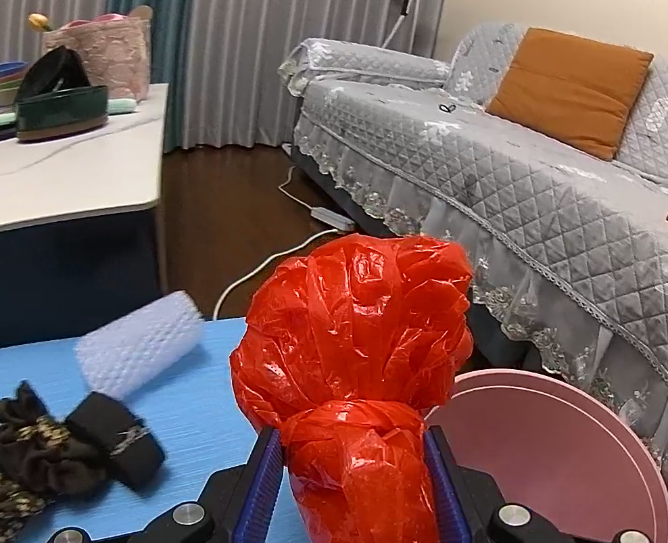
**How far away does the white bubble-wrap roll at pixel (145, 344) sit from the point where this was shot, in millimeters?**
240

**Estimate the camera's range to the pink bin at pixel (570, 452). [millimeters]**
336

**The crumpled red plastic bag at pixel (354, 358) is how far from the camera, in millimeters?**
113

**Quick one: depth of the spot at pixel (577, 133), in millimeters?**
1013

